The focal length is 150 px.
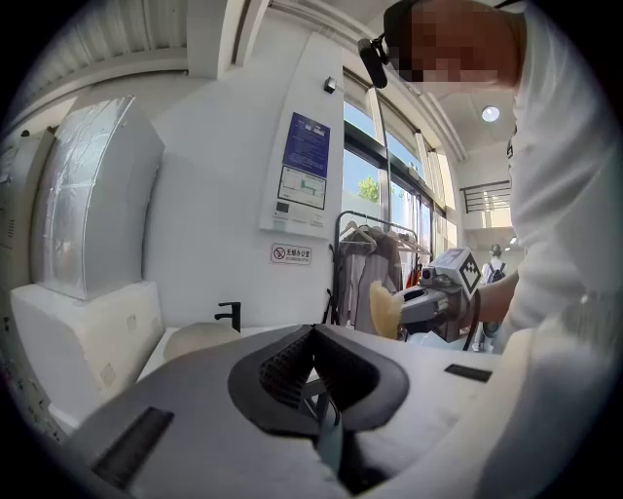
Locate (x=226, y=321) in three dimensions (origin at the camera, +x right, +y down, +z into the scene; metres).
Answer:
(-0.448, 0.369, 0.671)

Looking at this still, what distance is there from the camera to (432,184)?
2.463 meters

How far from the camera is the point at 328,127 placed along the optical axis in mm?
931

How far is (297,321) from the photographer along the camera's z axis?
2.845 feet

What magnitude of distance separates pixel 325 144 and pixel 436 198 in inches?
116.27

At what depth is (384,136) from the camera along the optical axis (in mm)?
1649

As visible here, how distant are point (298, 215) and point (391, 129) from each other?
2798 mm

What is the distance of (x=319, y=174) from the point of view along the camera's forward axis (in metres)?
0.897

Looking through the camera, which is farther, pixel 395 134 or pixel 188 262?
pixel 395 134

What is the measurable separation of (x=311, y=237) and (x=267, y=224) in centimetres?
28.7

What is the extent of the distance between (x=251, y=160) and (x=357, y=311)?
120.2 cm

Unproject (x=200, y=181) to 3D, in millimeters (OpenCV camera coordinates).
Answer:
(-583, -364, 621)

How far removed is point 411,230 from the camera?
132.8 cm

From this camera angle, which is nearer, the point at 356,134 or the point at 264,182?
the point at 264,182

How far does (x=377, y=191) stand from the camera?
1716mm

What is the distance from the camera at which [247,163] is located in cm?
73.0
